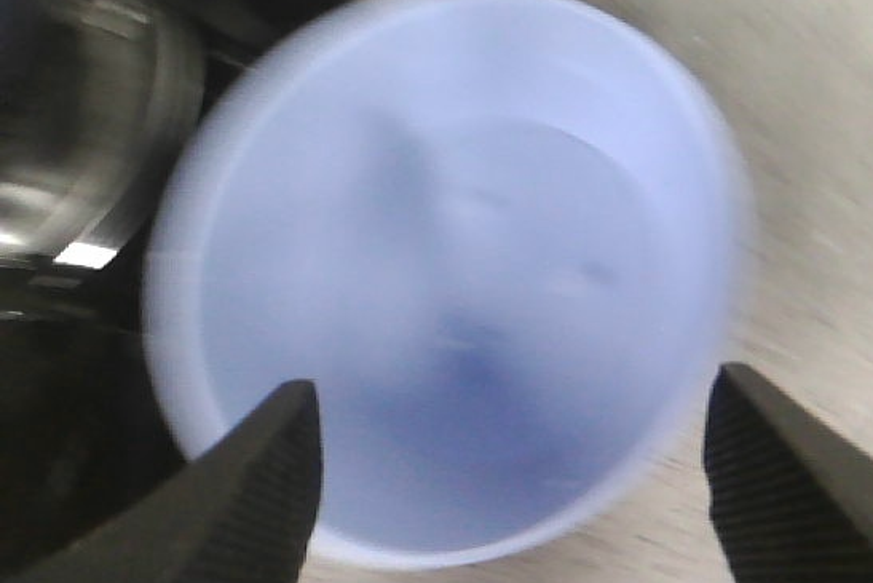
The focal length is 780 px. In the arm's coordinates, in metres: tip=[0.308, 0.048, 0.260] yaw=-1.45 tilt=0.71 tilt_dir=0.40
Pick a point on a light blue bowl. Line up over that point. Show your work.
Light blue bowl: pixel (458, 210)
Spot straight below the gripper: (599, 445)
Gap right in the image ≈ -0.048 m
Gap up in the image ≈ 0.080 m
Image right, in the arm's axes = (cos(yaw), sin(yaw)) = (cos(-1.45), sin(-1.45)) = (0.121, -0.993)
Image up, in the arm's axes = (-sin(yaw), cos(yaw)) = (0.993, 0.121)
Move = gap right · image right + gap up · image up = -0.048 · (0.121, -0.993) + 0.080 · (0.993, 0.121) = (0.074, 0.057) m
Goal = tip + move = (0.308, 0.048) + (0.074, 0.057) = (0.382, 0.105) m
Distance to move = √(0.074² + 0.057²) = 0.093 m
Lined up before the move (within 0.02 m)? 0.093 ≥ 0.02, so no
